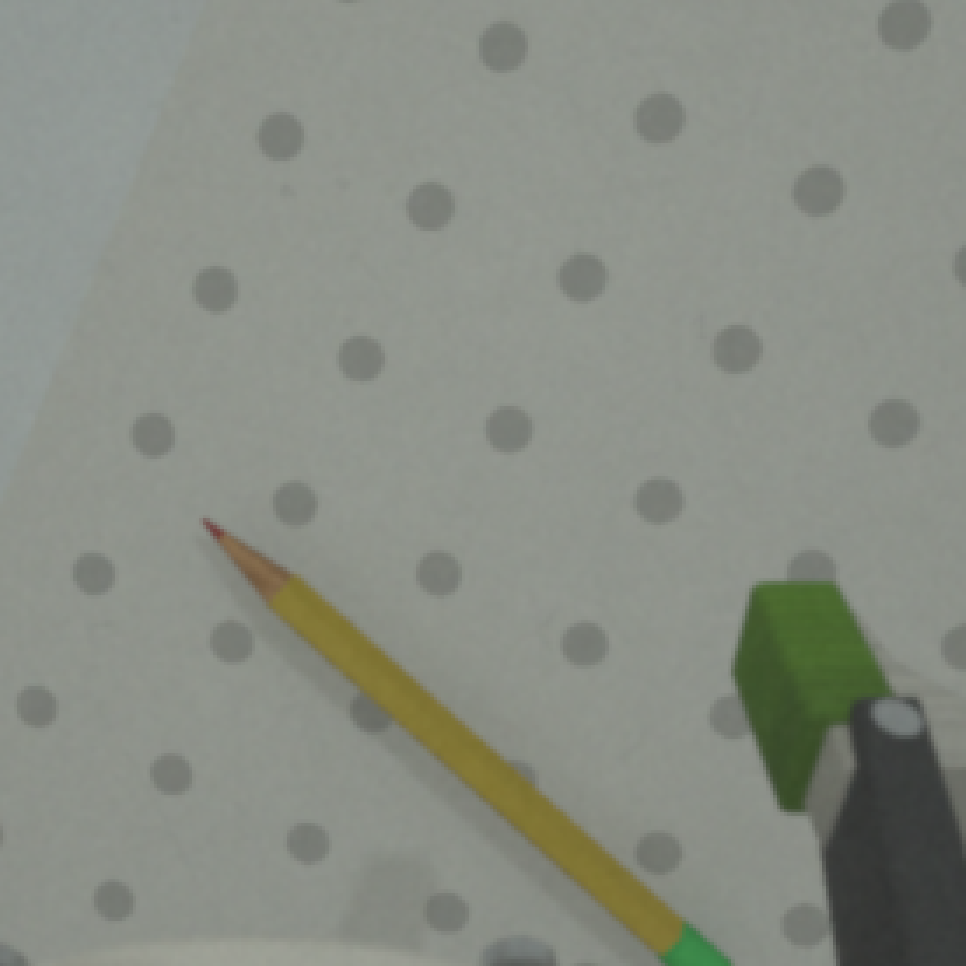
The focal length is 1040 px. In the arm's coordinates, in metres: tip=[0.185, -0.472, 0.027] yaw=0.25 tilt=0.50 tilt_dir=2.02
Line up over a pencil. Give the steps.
Pencil: at (484, 771)
Where the gripper would land: (405, 508)
Gap right in the picture ≈ 0.017 m
Gap up in the picture ≈ -0.052 m
Picture right, in the arm's axes = (cos(yaw), sin(yaw)) = (cos(0.25), sin(0.25)) = (0.969, 0.247)
Picture up, in the arm's axes = (-sin(yaw), cos(yaw)) = (-0.247, 0.969)
Move = gap right × picture right + gap up × picture up = 0.017 × (0.969, 0.247) + (-0.052) × (-0.247, 0.969) = (0.029, -0.046) m
Target = tip + move = (0.185, -0.472) + (0.029, -0.046) = (0.214, -0.518) m
Distance to move = √(0.029² + (-0.046)²) = 0.054 m
Already lined up (within 0.02 m)? 0.054 ≥ 0.02, so no
